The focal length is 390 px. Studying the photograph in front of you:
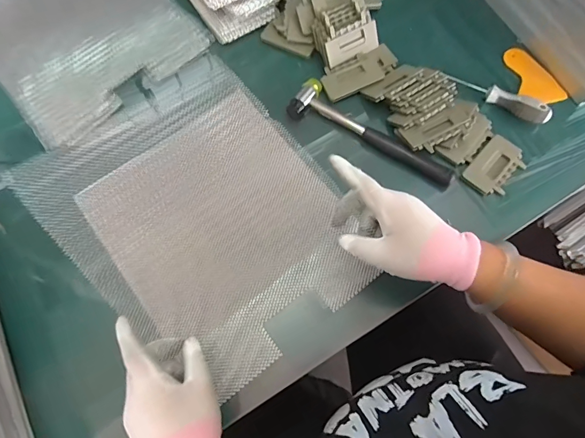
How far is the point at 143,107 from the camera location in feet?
1.626

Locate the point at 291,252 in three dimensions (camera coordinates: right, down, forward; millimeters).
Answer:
(-2, 39, 465)

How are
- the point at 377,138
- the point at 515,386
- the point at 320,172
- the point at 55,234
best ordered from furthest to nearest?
the point at 377,138
the point at 320,172
the point at 55,234
the point at 515,386

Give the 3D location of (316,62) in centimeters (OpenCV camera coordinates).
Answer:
(3.6, -23.9, 60.1)

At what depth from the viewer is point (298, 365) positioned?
1.727ft

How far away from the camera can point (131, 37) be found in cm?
60.5

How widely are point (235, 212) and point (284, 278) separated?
96 millimetres

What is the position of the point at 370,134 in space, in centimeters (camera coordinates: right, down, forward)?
(10.6, -11.4, 53.6)

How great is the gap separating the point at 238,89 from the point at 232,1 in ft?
0.571

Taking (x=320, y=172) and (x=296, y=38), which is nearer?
(x=320, y=172)

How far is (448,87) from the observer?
54.3 cm

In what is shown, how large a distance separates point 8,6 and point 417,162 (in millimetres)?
673

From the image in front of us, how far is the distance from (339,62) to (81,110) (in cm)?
38.1

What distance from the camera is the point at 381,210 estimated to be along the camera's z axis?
15.22 inches

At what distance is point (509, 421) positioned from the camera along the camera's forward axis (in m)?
0.255

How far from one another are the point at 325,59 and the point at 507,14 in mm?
294

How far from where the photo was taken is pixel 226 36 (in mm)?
601

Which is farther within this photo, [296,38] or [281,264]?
[296,38]

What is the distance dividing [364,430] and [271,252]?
0.212 meters

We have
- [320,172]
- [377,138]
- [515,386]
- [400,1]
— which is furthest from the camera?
[400,1]

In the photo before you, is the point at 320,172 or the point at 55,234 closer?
the point at 55,234

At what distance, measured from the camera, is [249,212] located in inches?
18.27

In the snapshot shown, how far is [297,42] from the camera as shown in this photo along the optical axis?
596 mm
